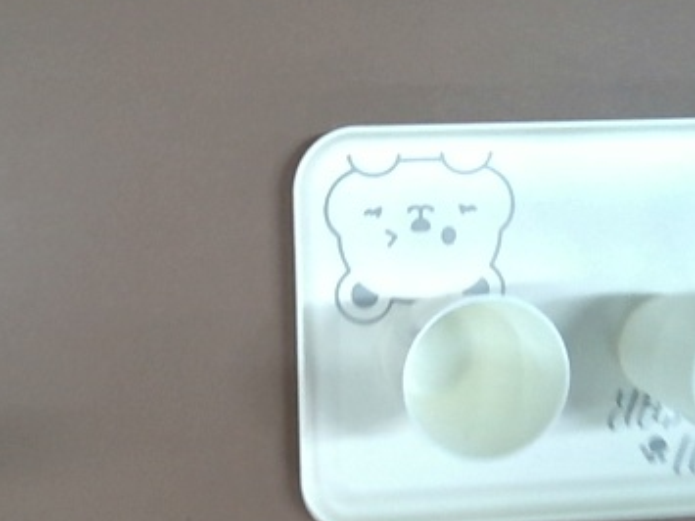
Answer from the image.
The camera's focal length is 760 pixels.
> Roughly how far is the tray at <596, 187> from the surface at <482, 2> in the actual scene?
It's about 11.6 centimetres.
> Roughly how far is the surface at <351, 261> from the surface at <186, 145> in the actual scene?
It's about 10.6 centimetres.
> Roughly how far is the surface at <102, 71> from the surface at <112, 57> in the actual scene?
It's about 0.9 centimetres.
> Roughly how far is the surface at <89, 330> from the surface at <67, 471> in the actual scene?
It's about 8.0 centimetres.
